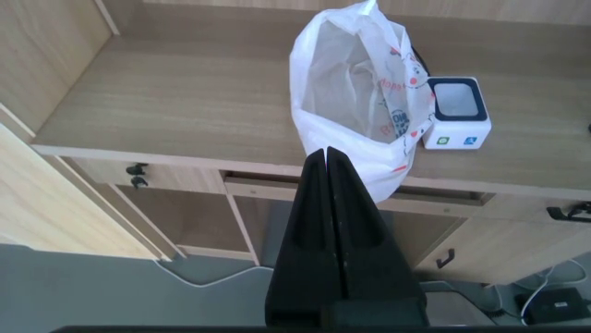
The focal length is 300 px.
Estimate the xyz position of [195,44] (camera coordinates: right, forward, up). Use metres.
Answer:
(-0.155, 0.475, 0.196)

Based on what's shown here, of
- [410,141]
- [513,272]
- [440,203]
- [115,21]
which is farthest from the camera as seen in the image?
[513,272]

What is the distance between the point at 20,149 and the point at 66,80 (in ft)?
0.35

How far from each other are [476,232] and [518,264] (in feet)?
0.60

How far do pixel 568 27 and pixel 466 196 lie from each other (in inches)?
14.06

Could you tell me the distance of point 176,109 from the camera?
0.40 metres

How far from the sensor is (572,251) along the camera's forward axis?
0.49 metres

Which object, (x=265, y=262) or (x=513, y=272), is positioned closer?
(x=513, y=272)

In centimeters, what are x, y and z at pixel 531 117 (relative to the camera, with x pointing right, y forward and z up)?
(30.5, 38.7, 6.7)

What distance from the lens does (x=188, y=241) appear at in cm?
73.0

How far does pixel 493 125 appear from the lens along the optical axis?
0.38 metres

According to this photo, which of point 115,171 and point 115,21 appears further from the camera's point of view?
point 115,21

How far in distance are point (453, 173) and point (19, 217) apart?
0.72 metres

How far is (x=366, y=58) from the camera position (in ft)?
1.38

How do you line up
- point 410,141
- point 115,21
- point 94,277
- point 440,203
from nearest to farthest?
1. point 410,141
2. point 440,203
3. point 115,21
4. point 94,277

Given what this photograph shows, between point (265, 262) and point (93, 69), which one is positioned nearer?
point (93, 69)

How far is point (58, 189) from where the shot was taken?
45.8 centimetres

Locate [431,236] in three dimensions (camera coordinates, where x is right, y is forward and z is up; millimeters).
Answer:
(247, 544, -119)

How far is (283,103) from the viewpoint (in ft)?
1.32

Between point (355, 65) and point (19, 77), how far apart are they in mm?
410

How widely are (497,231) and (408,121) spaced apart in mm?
238

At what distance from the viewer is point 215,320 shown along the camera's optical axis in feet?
2.34

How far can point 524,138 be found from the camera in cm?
36.9
